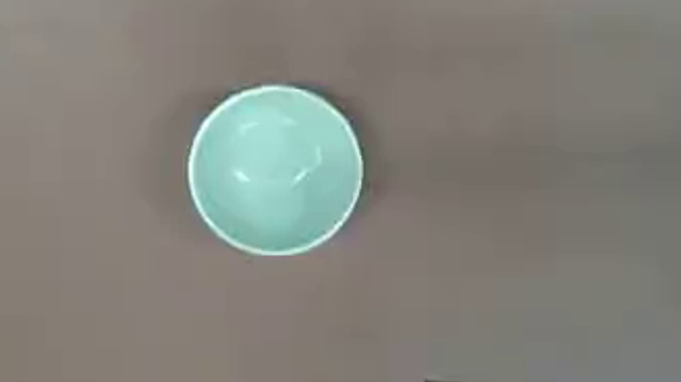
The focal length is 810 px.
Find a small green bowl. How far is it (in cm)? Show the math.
Pixel: (277, 154)
Edge pixels: (187, 170), (362, 170)
Apparent size = 362 - 187 = 175 px
Real size: about 12.8 cm
Distance from the camera = focal length * real size / apparent size = 810 * 12.8 / 175 = 59.2 cm
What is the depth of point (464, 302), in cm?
63.0
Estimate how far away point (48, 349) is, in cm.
64.5
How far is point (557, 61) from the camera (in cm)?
59.8
